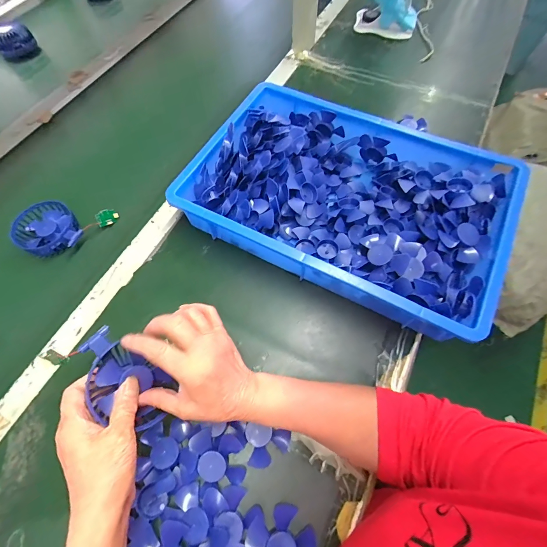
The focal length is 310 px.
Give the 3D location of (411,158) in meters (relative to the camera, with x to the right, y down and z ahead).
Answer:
(0.214, -0.178, 0.479)

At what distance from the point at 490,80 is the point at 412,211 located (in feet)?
1.425

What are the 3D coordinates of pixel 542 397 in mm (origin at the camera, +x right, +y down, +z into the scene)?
(830, 382, 955)

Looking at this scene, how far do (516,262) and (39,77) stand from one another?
120.2 cm

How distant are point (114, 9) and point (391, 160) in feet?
3.050

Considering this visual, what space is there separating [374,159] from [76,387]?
1.689 ft

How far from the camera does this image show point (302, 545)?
0.324 metres

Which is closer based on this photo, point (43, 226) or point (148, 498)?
point (148, 498)

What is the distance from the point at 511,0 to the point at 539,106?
0.254 m

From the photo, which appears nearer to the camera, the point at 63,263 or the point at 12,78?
the point at 63,263

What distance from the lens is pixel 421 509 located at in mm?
266

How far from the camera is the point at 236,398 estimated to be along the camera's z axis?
304mm

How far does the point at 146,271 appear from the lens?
463mm

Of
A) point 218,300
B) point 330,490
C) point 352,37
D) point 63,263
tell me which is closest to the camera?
point 330,490

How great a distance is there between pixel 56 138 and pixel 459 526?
812 millimetres

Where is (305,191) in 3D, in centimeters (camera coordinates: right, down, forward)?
(4.9, -12.7, 47.7)

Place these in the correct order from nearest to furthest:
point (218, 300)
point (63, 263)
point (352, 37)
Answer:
point (218, 300)
point (63, 263)
point (352, 37)

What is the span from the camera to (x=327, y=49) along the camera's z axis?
0.688m

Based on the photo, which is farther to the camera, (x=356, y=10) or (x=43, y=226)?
(x=356, y=10)

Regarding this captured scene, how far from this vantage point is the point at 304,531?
329mm

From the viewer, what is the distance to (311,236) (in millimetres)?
464

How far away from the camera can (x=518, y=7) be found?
2.314 feet

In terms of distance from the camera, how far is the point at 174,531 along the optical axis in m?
0.315
